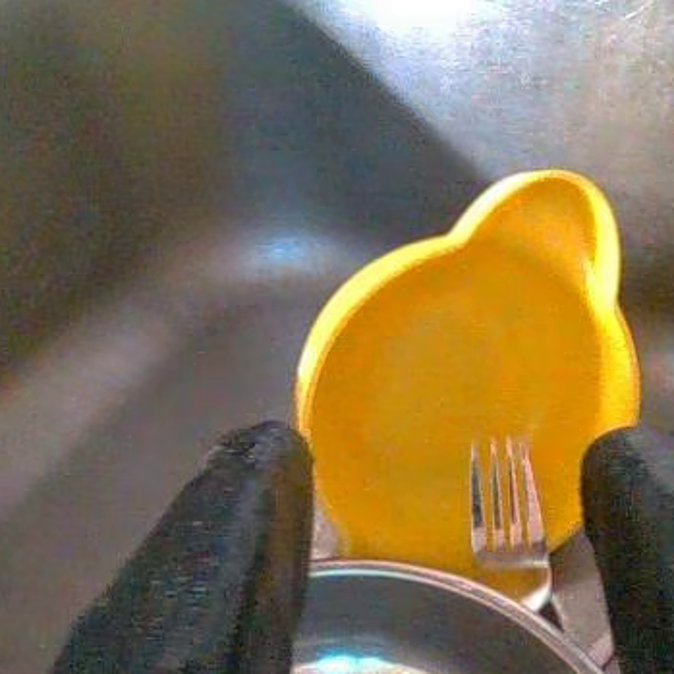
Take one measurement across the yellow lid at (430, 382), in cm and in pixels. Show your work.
True size ≈ 10.3 cm
Edges: (296, 403), (635, 352)
Size in pixels = √((635 − 296)² + (403 − 352)²) = 343 px
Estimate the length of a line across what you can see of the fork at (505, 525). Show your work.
True size ≈ 2.2 cm
Edges: (471, 530), (542, 521)
Size in pixels = √((542 − 471)² + (530 − 521)²) = 72 px
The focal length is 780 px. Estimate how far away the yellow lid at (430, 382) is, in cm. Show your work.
Distance = focal length × true size ÷ size in pixels = 780 × 10.3 ÷ 343 = 23.4 cm
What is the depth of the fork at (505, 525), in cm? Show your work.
Distance = focal length × true size ÷ size in pixels = 780 × 2.2 ÷ 72 = 23.8 cm
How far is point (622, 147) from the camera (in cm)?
23.9
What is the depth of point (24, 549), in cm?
26.8
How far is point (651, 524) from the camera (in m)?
0.075
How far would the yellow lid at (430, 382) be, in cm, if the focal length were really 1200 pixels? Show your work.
Distance = focal length × true size ÷ size in pixels = 1200 × 10.3 ÷ 343 = 36.0 cm
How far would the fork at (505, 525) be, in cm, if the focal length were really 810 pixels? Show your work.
Distance = focal length × true size ÷ size in pixels = 810 × 2.2 ÷ 72 = 24.8 cm
